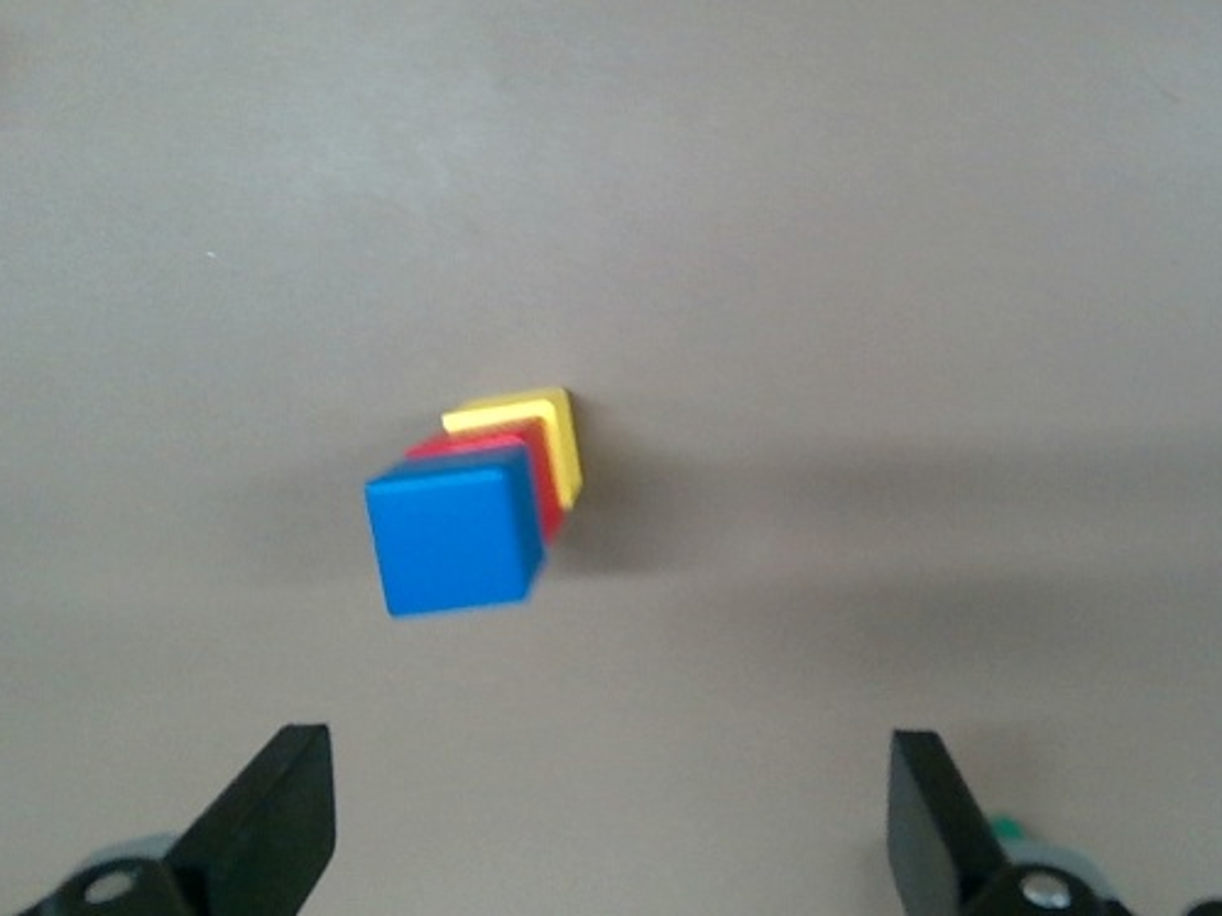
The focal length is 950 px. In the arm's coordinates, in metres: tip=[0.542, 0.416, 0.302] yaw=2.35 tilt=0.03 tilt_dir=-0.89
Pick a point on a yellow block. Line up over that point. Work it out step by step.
Yellow block: at (544, 405)
Where the gripper would land: (678, 459)
Offset right in the image ≈ -0.057 m
Offset up in the image ≈ 0.033 m
Image right, in the arm's axes = (cos(yaw), sin(yaw)) = (cos(2.35), sin(2.35)) = (-0.703, 0.711)
Image up, in the arm's axes = (-sin(yaw), cos(yaw)) = (-0.711, -0.703)
Move = offset right · image right + offset up · image up = -0.057 · (-0.703, 0.711) + 0.033 · (-0.711, -0.703) = (0.017, -0.064) m
Goal = tip + move = (0.542, 0.416) + (0.017, -0.064) = (0.559, 0.352) m
Length of the move = √(0.017² + (-0.064)²) = 0.066 m
Lined up before the move (within 0.02 m)? 0.066 ≥ 0.02, so no
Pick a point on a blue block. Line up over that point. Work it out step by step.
Blue block: at (459, 530)
Where the gripper would land: (678, 459)
Offset right in the image ≈ -0.071 m
Offset up in the image ≈ 0.001 m
Image right, in the arm's axes = (cos(yaw), sin(yaw)) = (cos(2.35), sin(2.35)) = (-0.703, 0.711)
Image up, in the arm's axes = (-sin(yaw), cos(yaw)) = (-0.711, -0.703)
Move = offset right · image right + offset up · image up = -0.071 · (-0.703, 0.711) + 0.001 · (-0.711, -0.703) = (0.049, -0.051) m
Goal = tip + move = (0.542, 0.416) + (0.049, -0.051) = (0.591, 0.365) m
Length of the move = √(0.049² + (-0.051)²) = 0.071 m
Lined up before the move (within 0.02 m)? 0.071 ≥ 0.02, so no
